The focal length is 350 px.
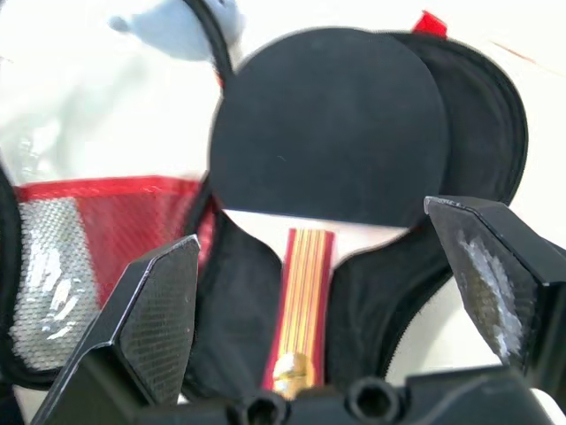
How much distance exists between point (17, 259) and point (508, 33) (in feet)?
1.274

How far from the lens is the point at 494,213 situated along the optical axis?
0.246 feet

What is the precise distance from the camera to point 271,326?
0.191 m

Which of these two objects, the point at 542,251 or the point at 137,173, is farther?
the point at 137,173

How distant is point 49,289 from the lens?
0.742 feet

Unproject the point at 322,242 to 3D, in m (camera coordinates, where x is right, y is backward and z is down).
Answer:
(0.025, -0.202, 0.017)

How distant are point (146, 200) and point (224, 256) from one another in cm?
7.0

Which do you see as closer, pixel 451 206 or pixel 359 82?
pixel 451 206

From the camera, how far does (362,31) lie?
0.221 meters

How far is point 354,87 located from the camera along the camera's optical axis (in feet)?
0.724

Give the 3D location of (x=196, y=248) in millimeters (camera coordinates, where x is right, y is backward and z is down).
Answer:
(-25, -107, 11)

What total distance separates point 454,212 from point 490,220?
0.044 feet

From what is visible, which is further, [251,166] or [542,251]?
[251,166]

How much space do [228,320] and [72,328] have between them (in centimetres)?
10.3

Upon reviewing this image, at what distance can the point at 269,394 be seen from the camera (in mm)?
56

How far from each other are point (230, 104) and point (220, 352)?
15.6 centimetres

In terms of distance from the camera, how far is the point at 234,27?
291 millimetres

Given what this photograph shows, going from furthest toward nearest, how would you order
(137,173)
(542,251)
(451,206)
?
1. (137,173)
2. (451,206)
3. (542,251)

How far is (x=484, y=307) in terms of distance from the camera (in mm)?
77

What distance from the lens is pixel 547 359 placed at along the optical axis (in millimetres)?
62

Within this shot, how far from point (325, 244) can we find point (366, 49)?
0.127 metres

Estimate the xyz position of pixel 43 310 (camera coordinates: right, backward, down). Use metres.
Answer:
(-0.150, -0.221, 0.063)

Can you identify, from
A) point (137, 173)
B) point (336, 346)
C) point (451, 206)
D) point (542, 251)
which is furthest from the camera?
point (137, 173)
